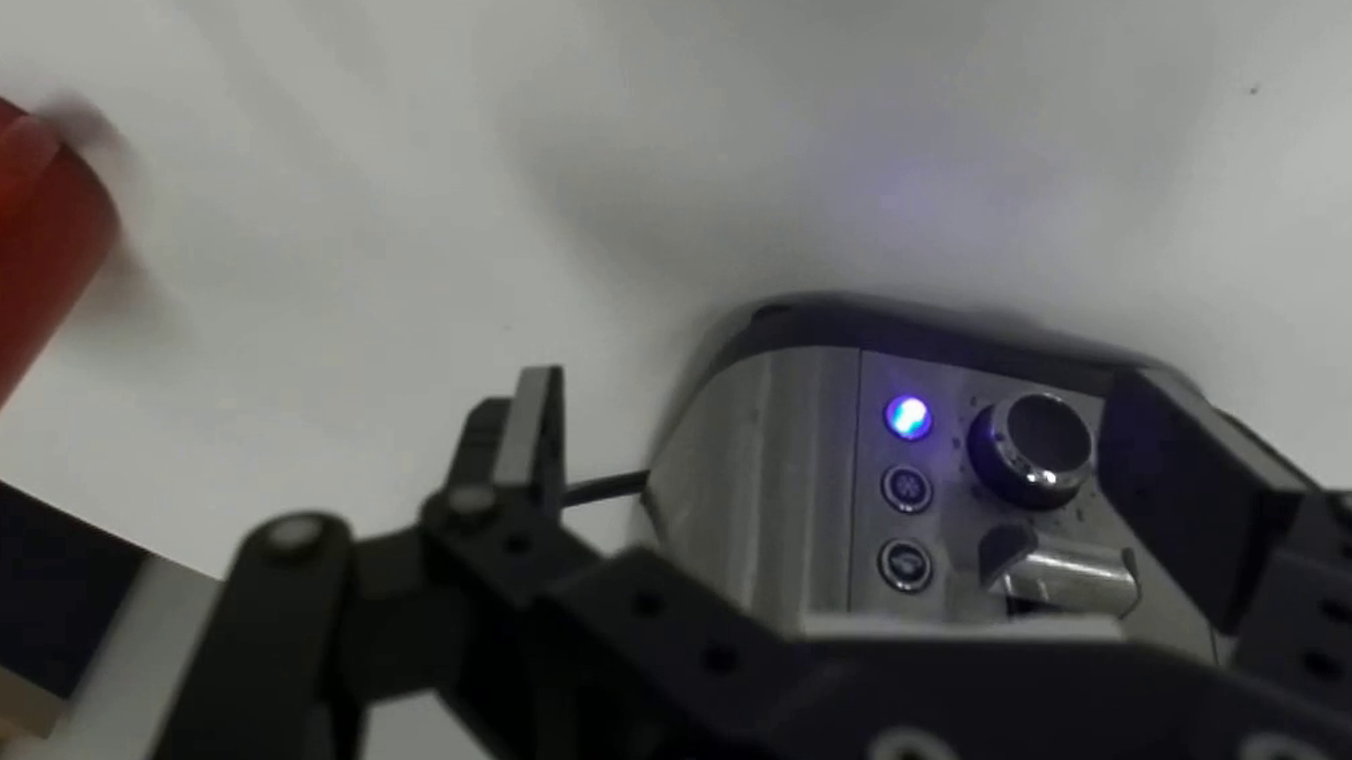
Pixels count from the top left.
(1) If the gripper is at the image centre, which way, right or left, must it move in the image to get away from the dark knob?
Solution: left
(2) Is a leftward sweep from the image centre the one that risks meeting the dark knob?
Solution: no
